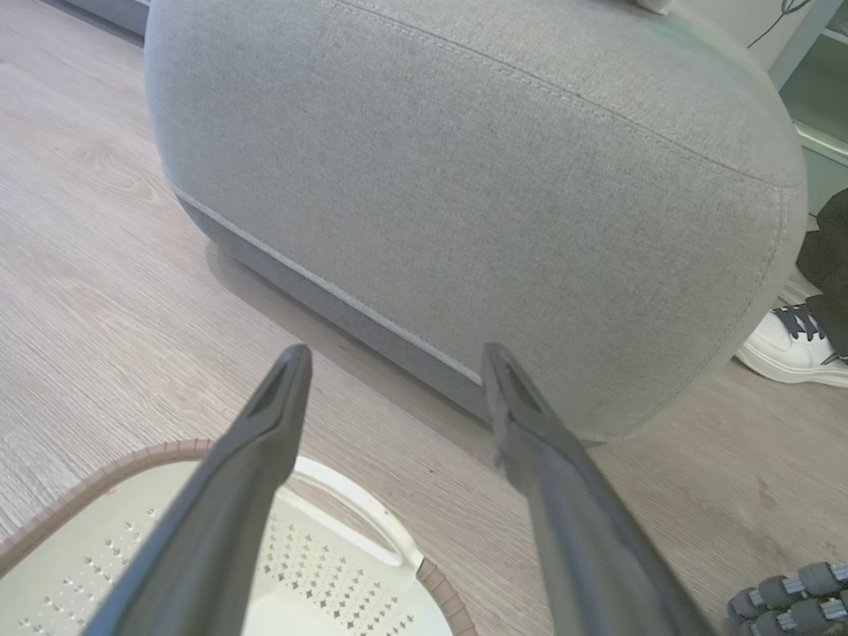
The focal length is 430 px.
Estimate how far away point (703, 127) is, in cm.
23.8
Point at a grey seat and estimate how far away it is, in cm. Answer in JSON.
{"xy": [465, 177], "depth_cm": 27.7}
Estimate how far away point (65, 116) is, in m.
0.74
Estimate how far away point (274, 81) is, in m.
0.32
